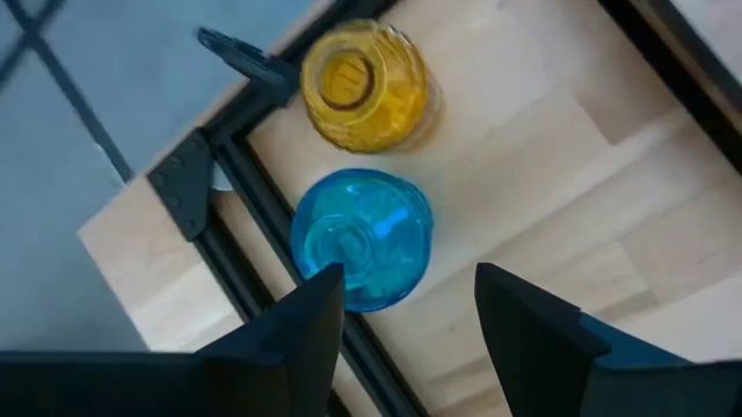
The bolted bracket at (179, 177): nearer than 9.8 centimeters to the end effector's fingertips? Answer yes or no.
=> no
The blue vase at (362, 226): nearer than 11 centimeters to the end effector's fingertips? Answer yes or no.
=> yes
